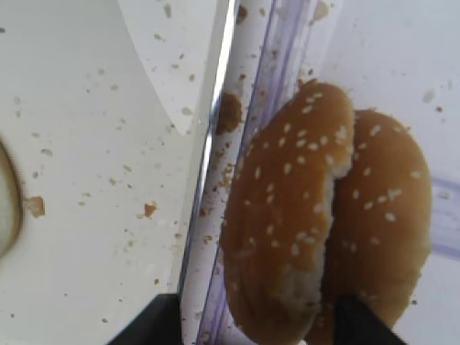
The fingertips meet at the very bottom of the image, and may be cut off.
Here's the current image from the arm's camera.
State the lateral offset of the plain sesame bun near 278,222 with respect to the gripper tips. Measure in inches. Count right as positive.
=> 0.2
From the fingertips, how far forward (along the gripper axis) is the plain sesame bun near 278,222 (inches)?
=> 0.3
